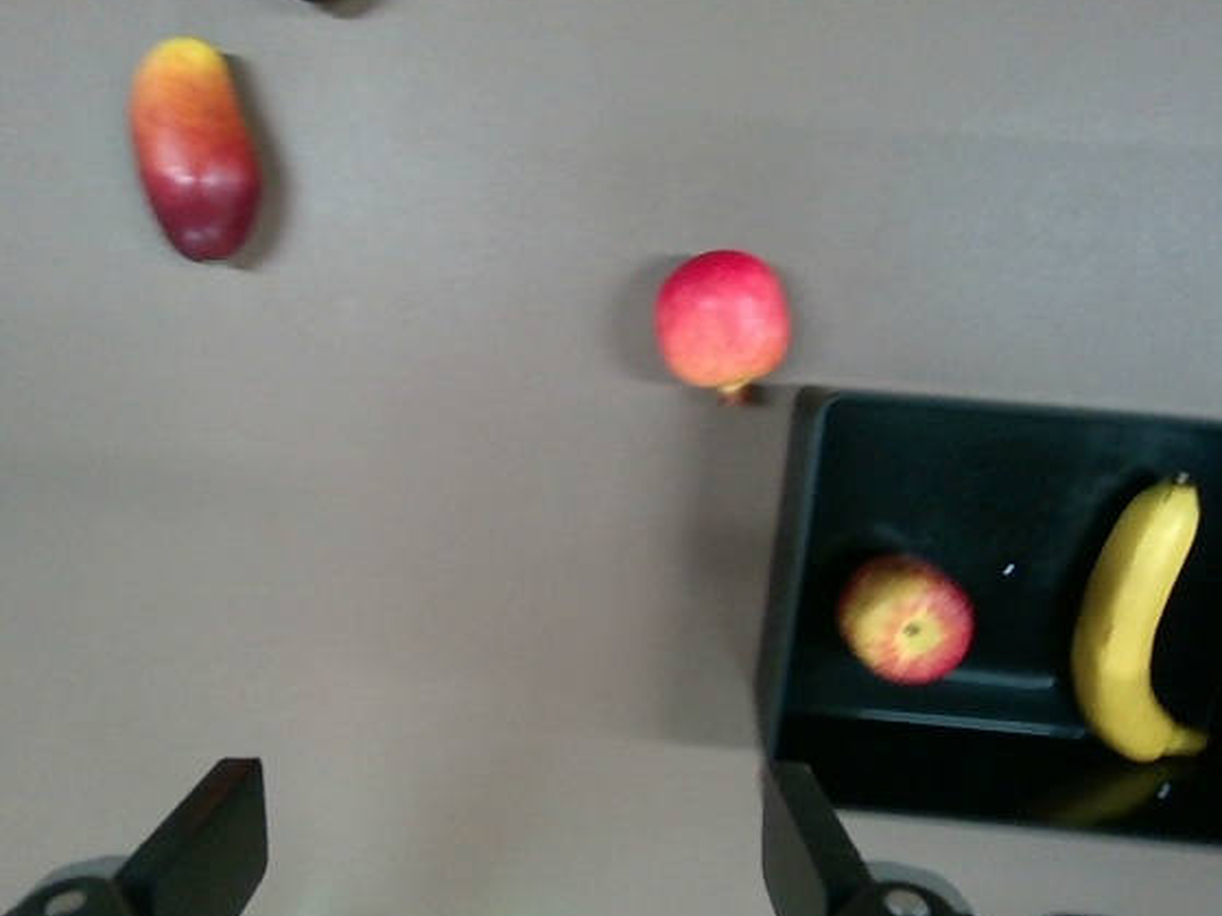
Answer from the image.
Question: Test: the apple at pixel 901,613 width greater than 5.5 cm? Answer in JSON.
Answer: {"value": true}

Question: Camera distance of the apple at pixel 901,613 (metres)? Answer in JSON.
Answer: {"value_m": 0.490}

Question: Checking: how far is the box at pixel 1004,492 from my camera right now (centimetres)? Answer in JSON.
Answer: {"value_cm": 53.7}

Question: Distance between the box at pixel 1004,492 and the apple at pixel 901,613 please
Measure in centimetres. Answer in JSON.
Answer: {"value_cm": 11.9}

